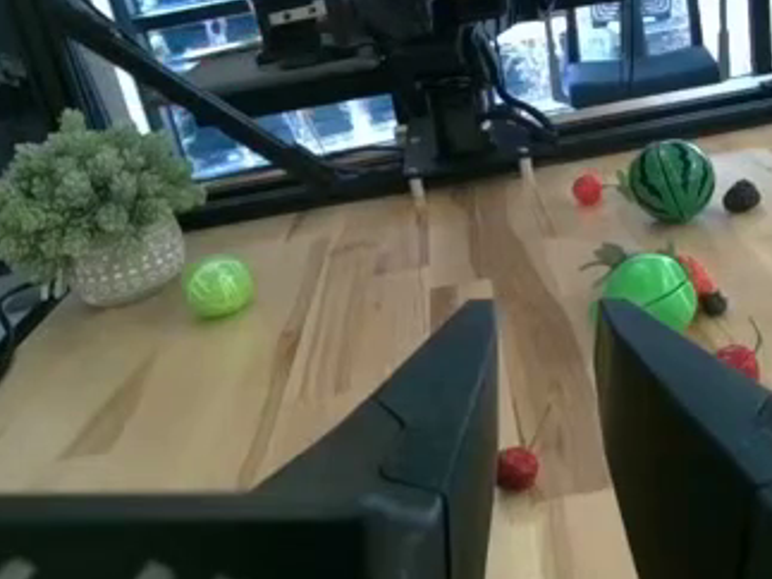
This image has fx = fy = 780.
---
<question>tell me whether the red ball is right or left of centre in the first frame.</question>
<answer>right</answer>
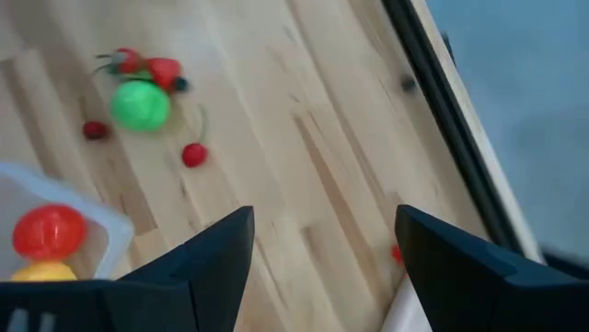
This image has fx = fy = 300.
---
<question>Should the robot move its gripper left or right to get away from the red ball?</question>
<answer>right</answer>
